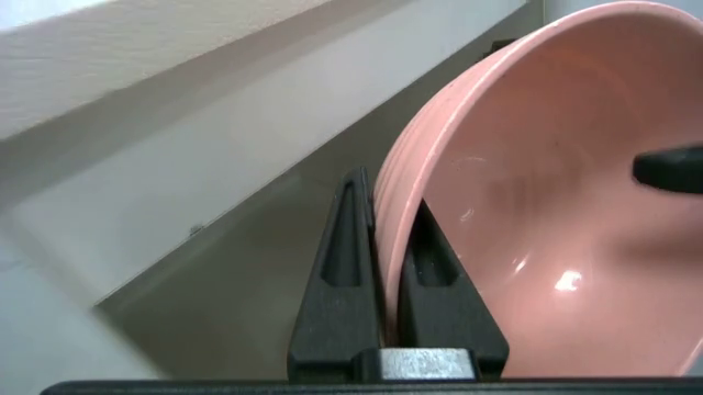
<question>Relative to the camera, is the spot at <600, 250> farther off than the spot at <580, 55>? Reply YES or NO.</question>
<answer>YES</answer>
<question>For this image, is the spot at <279, 151> less than 30 cm away from the camera? Reply YES or NO.</question>
<answer>YES</answer>
<question>How far is the spot at <46, 170> from me, looking through this camera (cm)? Digits only.</question>
<answer>10.2</answer>
<question>quick q: the spot at <397, 75> farther from cam than the spot at <302, 74>? Reply YES or NO.</question>
<answer>YES</answer>
<question>Distance of the spot at <535, 281> from the lens (cm)? Digits only.</question>
<answer>17.0</answer>
<question>How far is the spot at <600, 250> located from the spot at <46, 170> (cm)? Digits only.</question>
<answer>21.1</answer>
